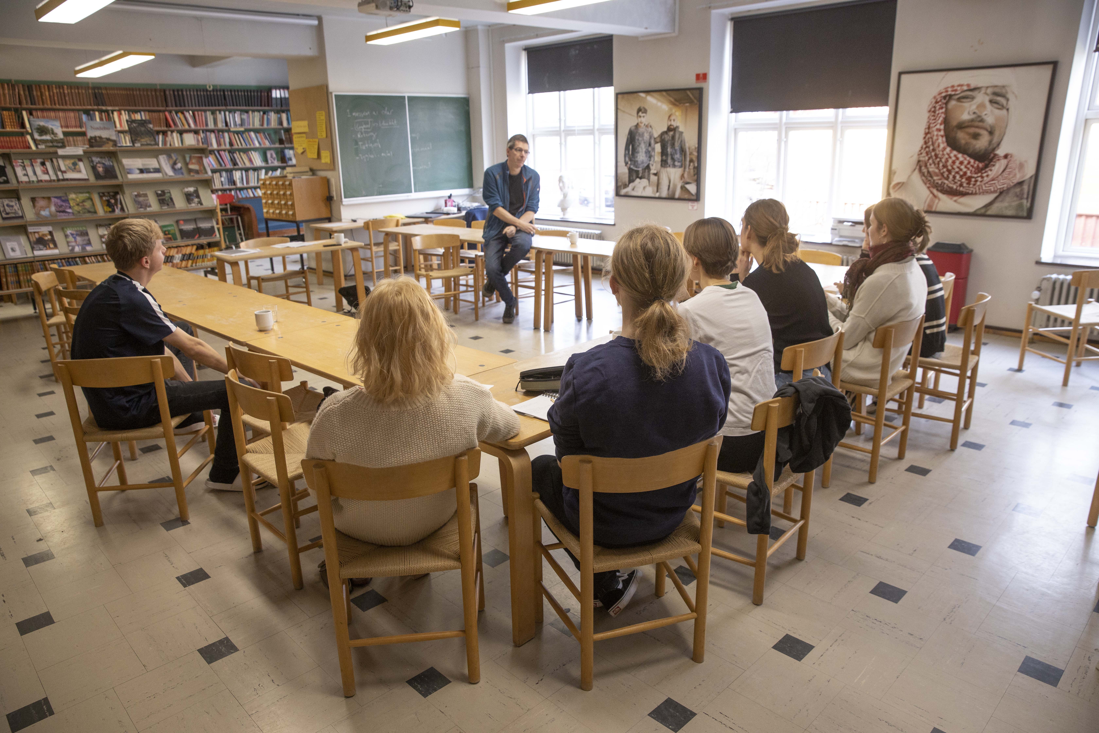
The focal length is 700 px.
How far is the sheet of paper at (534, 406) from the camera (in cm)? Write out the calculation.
Endpoints: (512, 406), (551, 406)
True span ≈ 12.9 cm
Span in the image = 551 − 512 = 39 px
Depth = focal length × true span / span in the image = 700 × 12.9 / 39 = 231.5 cm
